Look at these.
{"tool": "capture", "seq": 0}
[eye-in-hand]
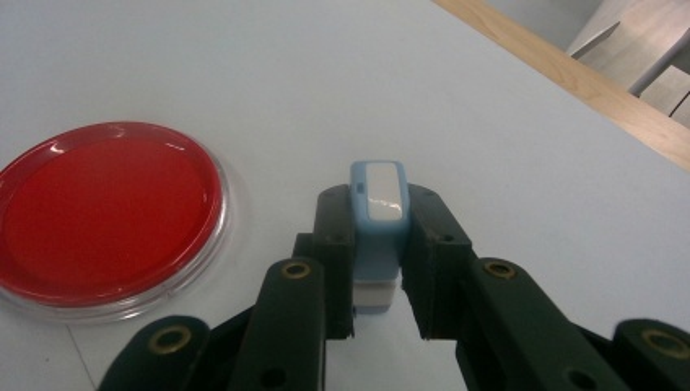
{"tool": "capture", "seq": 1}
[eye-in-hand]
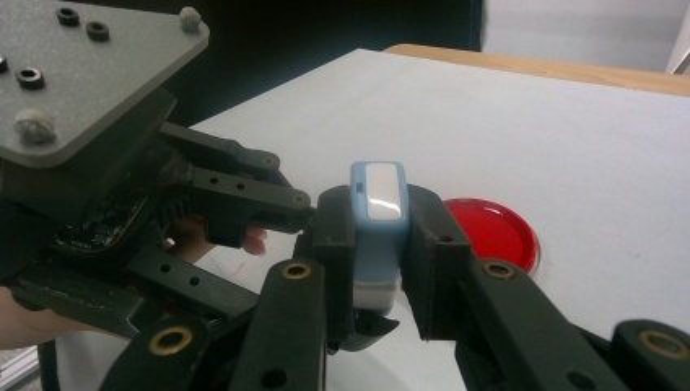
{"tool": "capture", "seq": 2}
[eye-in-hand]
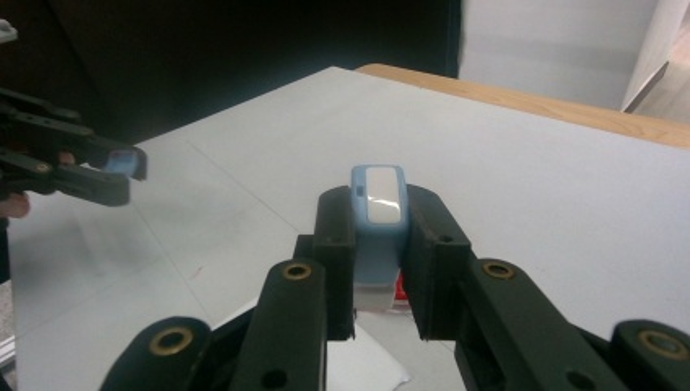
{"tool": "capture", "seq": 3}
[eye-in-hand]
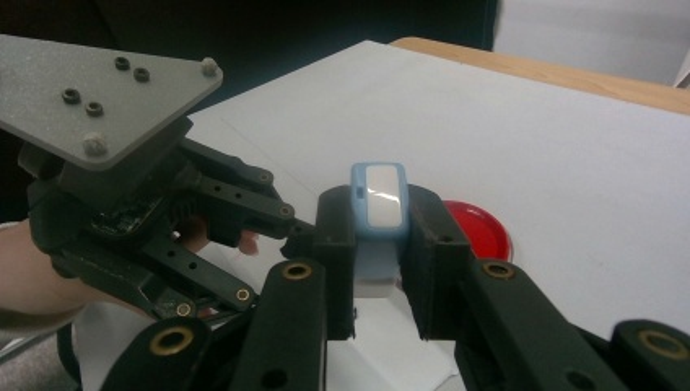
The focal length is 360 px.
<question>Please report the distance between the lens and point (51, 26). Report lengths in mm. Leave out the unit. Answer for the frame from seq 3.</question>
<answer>886</answer>
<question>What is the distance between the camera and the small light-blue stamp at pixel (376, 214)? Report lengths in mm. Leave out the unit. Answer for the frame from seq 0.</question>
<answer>83</answer>
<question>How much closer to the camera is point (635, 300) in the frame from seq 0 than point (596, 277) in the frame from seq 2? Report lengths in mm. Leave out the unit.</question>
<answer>69</answer>
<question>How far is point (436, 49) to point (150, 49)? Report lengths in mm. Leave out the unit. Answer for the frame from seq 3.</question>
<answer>810</answer>
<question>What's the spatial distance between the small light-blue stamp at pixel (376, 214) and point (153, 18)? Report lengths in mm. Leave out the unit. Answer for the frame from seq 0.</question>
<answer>210</answer>
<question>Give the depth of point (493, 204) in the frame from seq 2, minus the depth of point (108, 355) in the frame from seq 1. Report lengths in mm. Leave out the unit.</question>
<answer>76</answer>
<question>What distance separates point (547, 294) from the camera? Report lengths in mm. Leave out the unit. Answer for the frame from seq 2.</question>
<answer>218</answer>
